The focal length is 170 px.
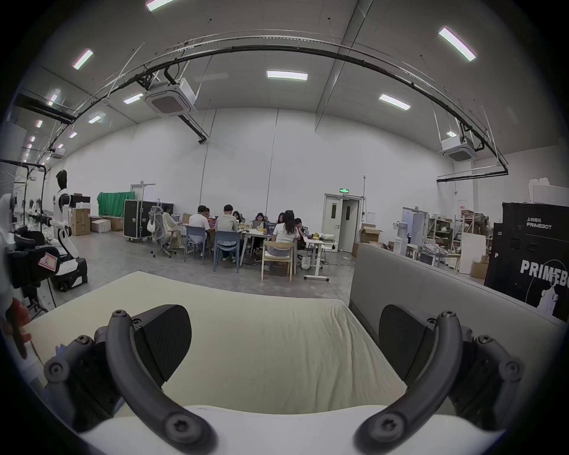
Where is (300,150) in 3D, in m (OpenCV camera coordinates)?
(0.586, -2.903, 5.888)

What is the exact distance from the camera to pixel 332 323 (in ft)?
3.138

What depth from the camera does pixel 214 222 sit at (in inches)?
146.08

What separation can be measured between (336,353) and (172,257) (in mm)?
3871

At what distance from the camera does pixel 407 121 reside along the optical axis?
15.568 feet

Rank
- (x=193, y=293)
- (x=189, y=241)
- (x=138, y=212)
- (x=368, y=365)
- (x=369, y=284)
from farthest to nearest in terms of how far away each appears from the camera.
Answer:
(x=138, y=212) → (x=189, y=241) → (x=193, y=293) → (x=369, y=284) → (x=368, y=365)

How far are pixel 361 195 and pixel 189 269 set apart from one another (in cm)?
619.1

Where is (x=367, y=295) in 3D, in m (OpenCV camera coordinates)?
(0.542, 0.442, 0.963)

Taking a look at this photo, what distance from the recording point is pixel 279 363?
1.987ft

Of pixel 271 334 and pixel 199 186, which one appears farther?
pixel 199 186

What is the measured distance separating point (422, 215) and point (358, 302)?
8.664 m

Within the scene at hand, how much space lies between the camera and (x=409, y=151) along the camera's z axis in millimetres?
6052

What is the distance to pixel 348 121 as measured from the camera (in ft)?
19.200

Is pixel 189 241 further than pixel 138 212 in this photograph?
No

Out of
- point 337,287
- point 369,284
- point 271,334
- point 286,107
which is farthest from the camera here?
point 286,107

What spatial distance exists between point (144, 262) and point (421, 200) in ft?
33.798

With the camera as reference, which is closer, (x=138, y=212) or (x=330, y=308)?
(x=330, y=308)

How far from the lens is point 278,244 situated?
2887 mm

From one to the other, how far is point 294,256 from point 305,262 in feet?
2.312

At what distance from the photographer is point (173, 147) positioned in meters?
5.640

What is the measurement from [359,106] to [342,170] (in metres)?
2.649

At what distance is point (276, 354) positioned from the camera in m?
0.664

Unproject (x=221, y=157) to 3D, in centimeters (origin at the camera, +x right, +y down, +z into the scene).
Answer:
(-239.8, -266.2, 578.2)
